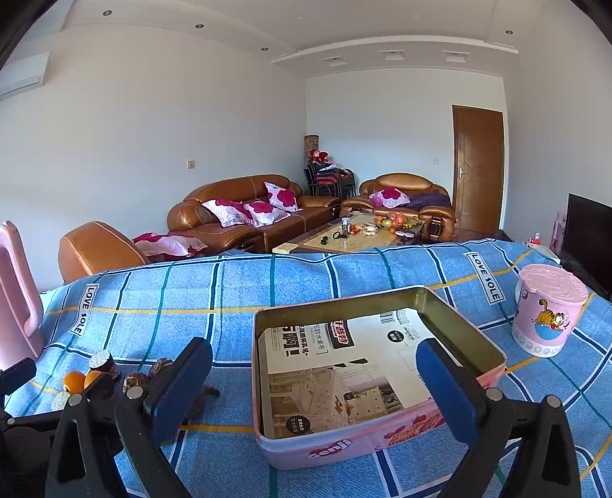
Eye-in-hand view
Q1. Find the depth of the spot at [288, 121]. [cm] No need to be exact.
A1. Approx. 380 centimeters

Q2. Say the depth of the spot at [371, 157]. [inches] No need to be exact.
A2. Approx. 156 inches

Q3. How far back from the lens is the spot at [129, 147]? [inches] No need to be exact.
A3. Approx. 70 inches

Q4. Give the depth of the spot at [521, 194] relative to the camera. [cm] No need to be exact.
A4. Approx. 254 centimeters

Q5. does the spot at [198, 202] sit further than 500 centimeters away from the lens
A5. No

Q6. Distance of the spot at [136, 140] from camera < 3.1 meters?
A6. Yes

